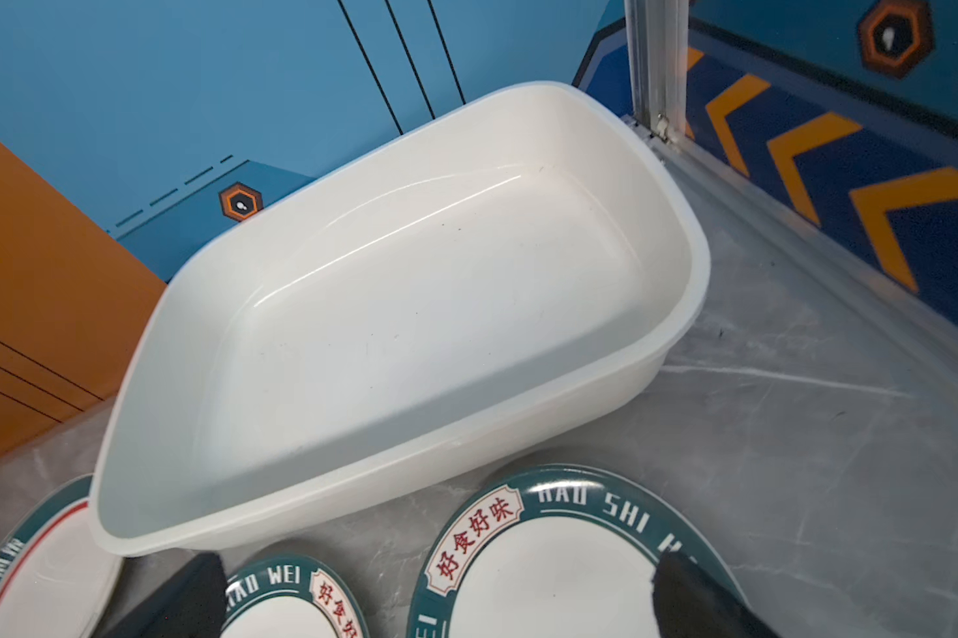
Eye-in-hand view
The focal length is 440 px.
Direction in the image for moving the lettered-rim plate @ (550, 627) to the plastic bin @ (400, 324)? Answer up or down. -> up
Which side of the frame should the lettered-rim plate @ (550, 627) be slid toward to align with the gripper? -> left
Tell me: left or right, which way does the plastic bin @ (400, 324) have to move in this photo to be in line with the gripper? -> right
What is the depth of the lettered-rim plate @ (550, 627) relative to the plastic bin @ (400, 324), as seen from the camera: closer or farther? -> closer
